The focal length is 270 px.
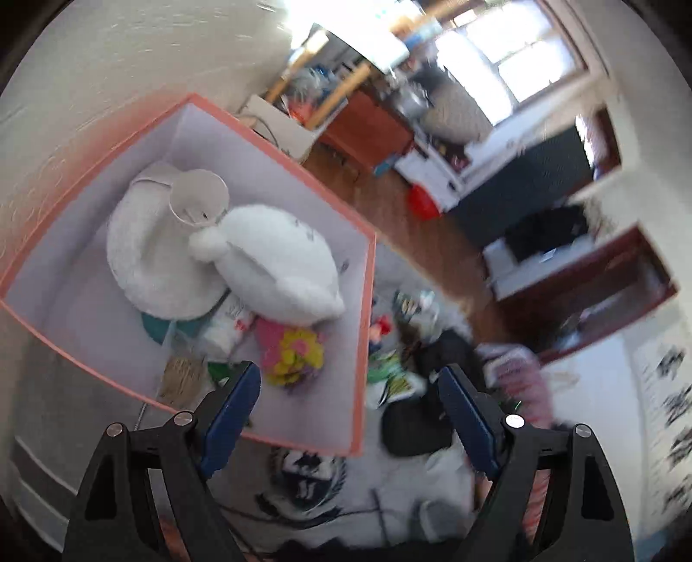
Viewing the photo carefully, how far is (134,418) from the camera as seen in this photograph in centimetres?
18.6

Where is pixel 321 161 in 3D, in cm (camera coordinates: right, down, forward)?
(-12.9, -74.1, 138.3)

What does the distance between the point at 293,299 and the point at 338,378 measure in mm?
112

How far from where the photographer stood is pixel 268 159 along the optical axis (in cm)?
30.2

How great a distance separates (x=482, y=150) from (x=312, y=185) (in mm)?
2445

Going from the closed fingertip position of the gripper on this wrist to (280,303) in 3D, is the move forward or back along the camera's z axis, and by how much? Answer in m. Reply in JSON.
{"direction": "forward", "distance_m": 0.117}

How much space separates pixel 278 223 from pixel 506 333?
3022mm

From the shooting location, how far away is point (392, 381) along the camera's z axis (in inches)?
17.01

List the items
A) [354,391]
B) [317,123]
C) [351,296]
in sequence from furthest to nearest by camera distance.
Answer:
[317,123] → [351,296] → [354,391]

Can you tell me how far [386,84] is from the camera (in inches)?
42.49

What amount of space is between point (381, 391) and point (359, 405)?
0.189 metres

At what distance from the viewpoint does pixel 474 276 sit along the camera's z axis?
2.447 meters

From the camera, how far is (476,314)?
204.7 centimetres

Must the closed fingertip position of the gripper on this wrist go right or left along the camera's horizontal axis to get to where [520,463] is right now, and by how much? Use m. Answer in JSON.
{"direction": "right", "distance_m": 0.048}

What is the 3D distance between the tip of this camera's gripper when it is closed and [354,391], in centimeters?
15.5

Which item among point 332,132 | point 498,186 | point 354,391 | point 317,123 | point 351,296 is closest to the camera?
point 354,391

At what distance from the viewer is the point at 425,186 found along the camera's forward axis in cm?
216.0

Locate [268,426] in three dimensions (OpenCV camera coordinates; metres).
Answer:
(-0.092, 0.162, 0.284)

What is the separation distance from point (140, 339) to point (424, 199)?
6.992ft

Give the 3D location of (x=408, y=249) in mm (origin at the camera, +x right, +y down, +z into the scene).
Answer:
(401, -269, 1631)

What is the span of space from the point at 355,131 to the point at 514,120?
168.1 cm

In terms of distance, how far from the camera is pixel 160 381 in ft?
0.711

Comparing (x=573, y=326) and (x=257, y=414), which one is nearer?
(x=257, y=414)

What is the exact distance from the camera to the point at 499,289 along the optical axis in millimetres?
2564

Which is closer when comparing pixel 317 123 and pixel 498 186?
pixel 317 123

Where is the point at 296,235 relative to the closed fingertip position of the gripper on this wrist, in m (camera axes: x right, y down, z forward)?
(-0.049, -0.091, 0.132)
